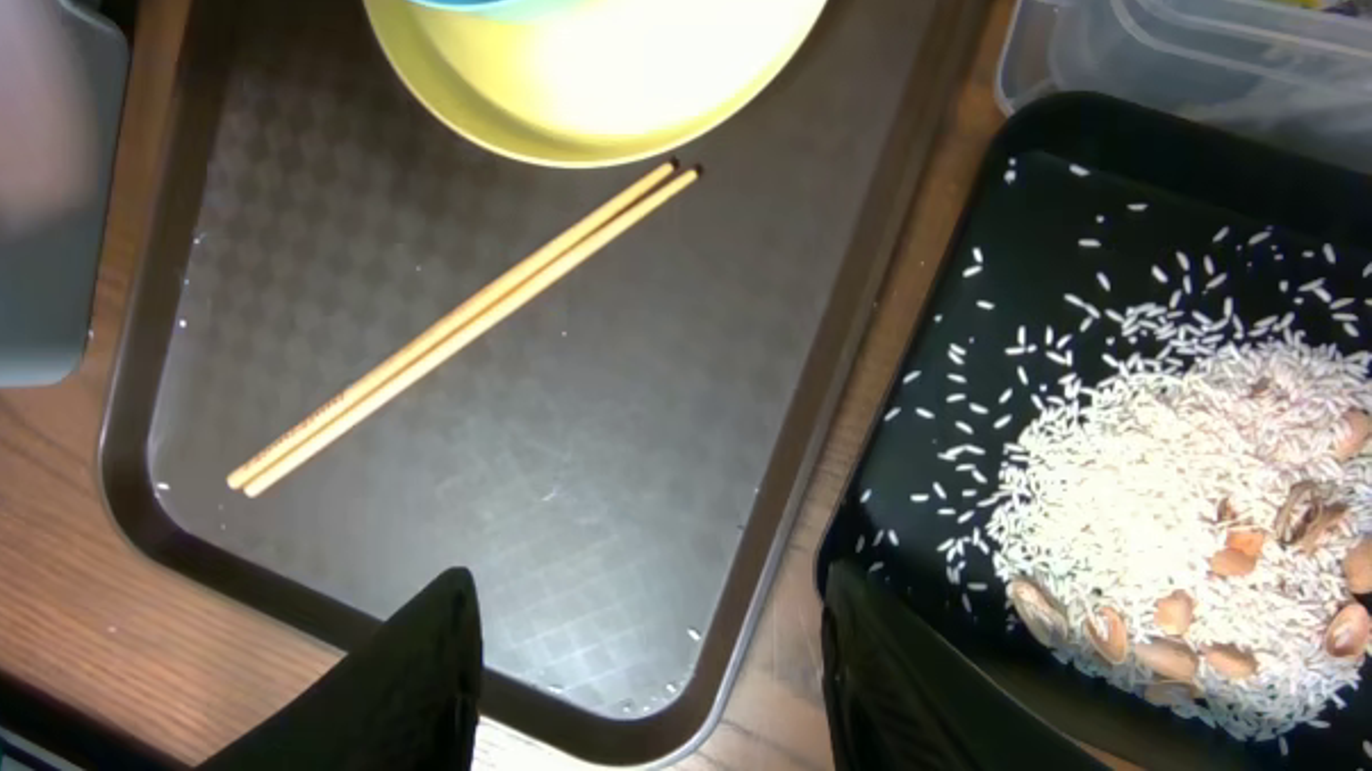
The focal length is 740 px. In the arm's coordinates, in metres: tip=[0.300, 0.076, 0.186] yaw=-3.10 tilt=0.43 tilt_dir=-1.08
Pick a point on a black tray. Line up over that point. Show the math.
Black tray: at (1213, 183)
Going straight down, the gripper lands at: (737, 427)
Gap right in the picture: about 0.153 m
Gap up in the picture: about 0.086 m
Picture right, in the arm's axes = (cos(yaw), sin(yaw)) = (cos(-3.10), sin(-3.10)) = (-0.999, -0.042)
Picture up, in the arm's axes = (-sin(yaw), cos(yaw)) = (0.042, -0.999)
Move = gap right * picture right + gap up * picture up = 0.153 * (-0.999, -0.042) + 0.086 * (0.042, -0.999) = (-0.149, -0.092) m
Target = tip + move = (0.300, 0.076) + (-0.149, -0.092) = (0.151, -0.016) m
Distance to move = sqrt((-0.149)^2 + (-0.092)^2) = 0.175 m
Already lined up (within 0.02 m)? 0.175 >= 0.02, so no
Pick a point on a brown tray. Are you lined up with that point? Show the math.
Brown tray: at (585, 465)
Going straight down, the gripper lands at: (737, 427)
Gap right in the picture: about -0.061 m
Gap up in the picture: about -0.017 m
Picture right, in the arm's axes = (cos(yaw), sin(yaw)) = (cos(-3.10), sin(-3.10)) = (-0.999, -0.042)
Picture up, in the arm's axes = (-sin(yaw), cos(yaw)) = (0.042, -0.999)
Move = gap right * picture right + gap up * picture up = -0.061 * (-0.999, -0.042) + (-0.017) * (0.042, -0.999) = (0.060, 0.020) m
Target = tip + move = (0.300, 0.076) + (0.060, 0.020) = (0.360, 0.096) m
Distance to move = sqrt(0.060^2 + 0.020^2) = 0.063 m
Lined up (within 0.02 m)? 0.063 >= 0.02, so no
